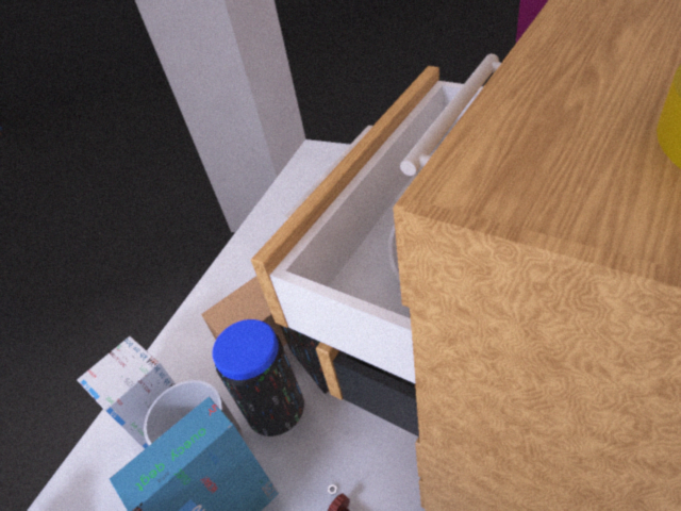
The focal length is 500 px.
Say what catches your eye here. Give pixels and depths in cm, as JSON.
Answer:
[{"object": "jar", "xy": [259, 377], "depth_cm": 52.9}, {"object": "box", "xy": [128, 385], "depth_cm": 56.3}]

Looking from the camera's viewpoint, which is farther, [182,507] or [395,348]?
[182,507]

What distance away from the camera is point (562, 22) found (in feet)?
1.031

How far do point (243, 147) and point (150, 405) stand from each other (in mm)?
1234

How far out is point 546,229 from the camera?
19.4cm

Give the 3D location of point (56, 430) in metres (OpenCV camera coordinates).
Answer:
(-0.882, 0.545, 1.554)

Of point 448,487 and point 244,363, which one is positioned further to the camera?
point 244,363

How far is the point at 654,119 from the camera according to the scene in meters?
0.232

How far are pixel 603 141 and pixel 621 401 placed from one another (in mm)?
117

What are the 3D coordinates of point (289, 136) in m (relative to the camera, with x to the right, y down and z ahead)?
(-0.179, -0.421, 1.772)

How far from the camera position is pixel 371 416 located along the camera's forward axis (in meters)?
0.621

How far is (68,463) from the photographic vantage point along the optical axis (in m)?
0.637

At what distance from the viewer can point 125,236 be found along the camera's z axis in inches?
85.57

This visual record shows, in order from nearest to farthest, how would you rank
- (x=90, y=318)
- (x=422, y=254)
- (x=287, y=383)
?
(x=422, y=254) → (x=287, y=383) → (x=90, y=318)

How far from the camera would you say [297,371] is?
0.683 m

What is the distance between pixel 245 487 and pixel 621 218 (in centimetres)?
45.7

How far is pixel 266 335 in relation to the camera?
54.5 cm

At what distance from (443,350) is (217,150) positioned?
5.314 feet
